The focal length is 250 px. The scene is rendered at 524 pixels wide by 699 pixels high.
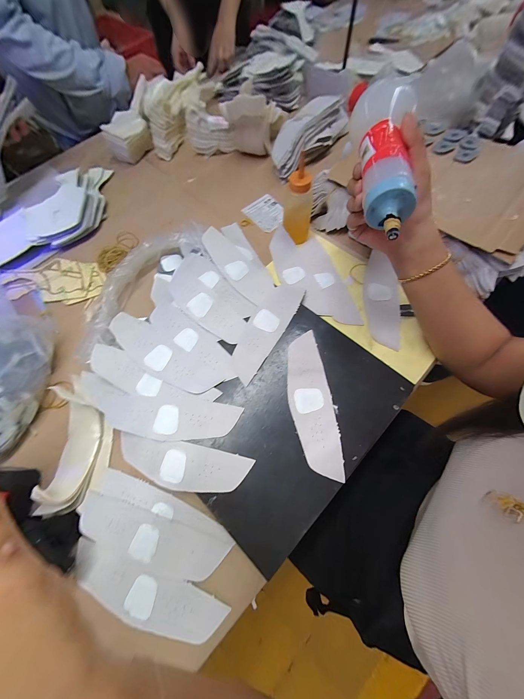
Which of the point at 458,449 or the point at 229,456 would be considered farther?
the point at 229,456

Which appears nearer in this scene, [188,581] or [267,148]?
[188,581]

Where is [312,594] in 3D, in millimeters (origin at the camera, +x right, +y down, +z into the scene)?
(88, 426, 427)

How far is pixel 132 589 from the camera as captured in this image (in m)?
0.291

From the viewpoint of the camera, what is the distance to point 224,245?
1.415 ft

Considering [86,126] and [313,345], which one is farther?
[86,126]

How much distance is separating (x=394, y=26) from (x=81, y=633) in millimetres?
1539

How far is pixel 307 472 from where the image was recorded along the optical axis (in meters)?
0.308

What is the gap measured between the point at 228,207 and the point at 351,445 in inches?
20.36

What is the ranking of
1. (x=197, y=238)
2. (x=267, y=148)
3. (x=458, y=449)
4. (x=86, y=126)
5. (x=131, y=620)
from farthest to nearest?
(x=86, y=126), (x=267, y=148), (x=197, y=238), (x=131, y=620), (x=458, y=449)

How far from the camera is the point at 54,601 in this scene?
0.353ft

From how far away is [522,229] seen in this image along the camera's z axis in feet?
1.210

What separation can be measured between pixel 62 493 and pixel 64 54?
0.888m

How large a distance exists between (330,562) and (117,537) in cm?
32.6

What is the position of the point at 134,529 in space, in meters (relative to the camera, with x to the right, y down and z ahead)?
(-0.163, 0.228, 0.312)

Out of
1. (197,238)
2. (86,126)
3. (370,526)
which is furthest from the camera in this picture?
(86,126)

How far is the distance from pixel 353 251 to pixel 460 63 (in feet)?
1.440

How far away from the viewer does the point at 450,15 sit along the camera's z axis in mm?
840

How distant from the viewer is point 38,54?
1.724 feet

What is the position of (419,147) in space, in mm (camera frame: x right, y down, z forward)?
(160, -206, 250)

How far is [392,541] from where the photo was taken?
13.41 inches

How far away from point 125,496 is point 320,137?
75.0 centimetres

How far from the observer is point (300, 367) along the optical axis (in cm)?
35.7
